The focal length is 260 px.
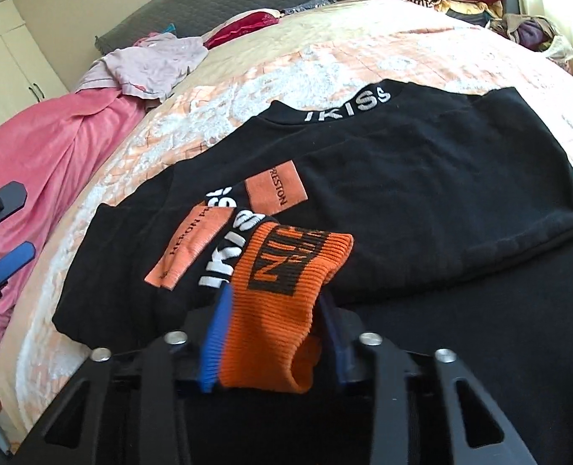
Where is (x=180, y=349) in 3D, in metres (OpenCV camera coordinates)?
(-0.033, 0.037, 0.070)

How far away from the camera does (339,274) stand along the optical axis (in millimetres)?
128

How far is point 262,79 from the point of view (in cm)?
40.3

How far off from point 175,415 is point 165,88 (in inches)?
33.57

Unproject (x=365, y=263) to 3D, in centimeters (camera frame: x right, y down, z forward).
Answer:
(4.1, 1.6, 12.9)

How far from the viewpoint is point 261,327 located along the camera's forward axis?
10.0 cm

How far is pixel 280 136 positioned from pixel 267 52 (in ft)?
1.74

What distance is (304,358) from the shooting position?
99 millimetres

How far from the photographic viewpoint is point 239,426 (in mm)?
97

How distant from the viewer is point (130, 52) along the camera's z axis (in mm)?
641

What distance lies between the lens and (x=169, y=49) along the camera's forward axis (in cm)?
101.9

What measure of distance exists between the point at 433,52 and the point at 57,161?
0.78m

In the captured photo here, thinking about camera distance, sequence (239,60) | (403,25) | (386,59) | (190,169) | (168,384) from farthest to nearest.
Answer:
(239,60) > (403,25) > (386,59) > (190,169) > (168,384)

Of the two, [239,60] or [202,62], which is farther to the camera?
[202,62]

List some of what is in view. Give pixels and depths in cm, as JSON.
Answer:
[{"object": "black sweatshirt", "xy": [421, 168], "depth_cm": 15.9}, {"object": "orange cuff", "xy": [278, 298], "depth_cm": 10.5}]

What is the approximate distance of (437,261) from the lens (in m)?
0.12

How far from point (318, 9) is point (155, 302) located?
1.63 metres

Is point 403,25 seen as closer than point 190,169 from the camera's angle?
No
